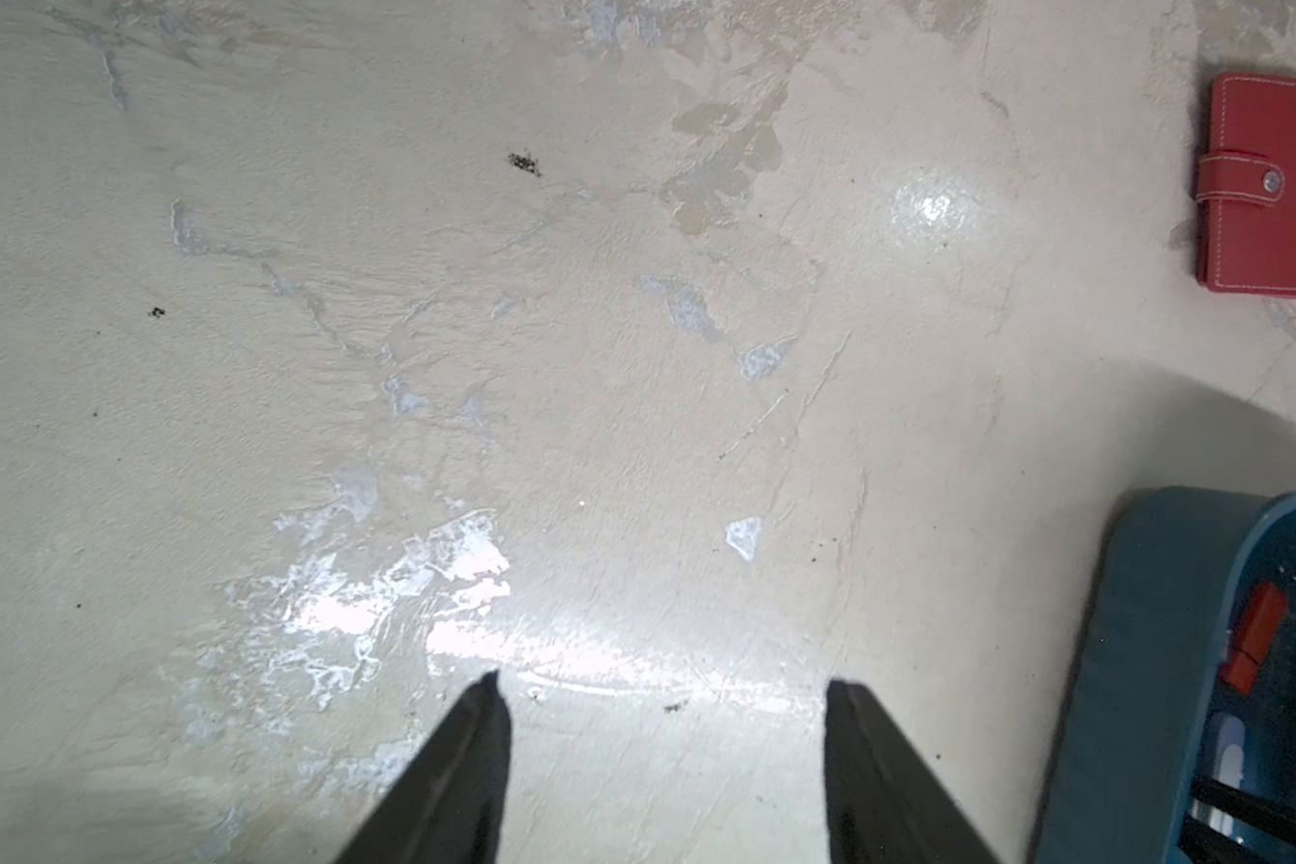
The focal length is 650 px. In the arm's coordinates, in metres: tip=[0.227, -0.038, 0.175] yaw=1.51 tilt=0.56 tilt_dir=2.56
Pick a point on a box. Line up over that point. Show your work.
Box: pixel (1119, 689)
Going straight down, the gripper lands at: (559, 495)
Error right in the image ≈ 0.252 m
Error up in the image ≈ -0.093 m
Image right, in the arm's axes = (cos(yaw), sin(yaw)) = (cos(1.51), sin(1.51)) = (0.061, 0.998)
Image up, in the arm's axes = (-sin(yaw), cos(yaw)) = (-0.998, 0.061)
Move = error right × image right + error up × image up = 0.252 × (0.061, 0.998) + (-0.093) × (-0.998, 0.061) = (0.108, 0.246) m
Target = tip + move = (0.227, -0.038) + (0.108, 0.246) = (0.335, 0.208) m
Length of the move = √(0.108² + 0.246²) = 0.269 m
Lined up before moving (within 0.02 m)? 0.269 ≥ 0.02, so no
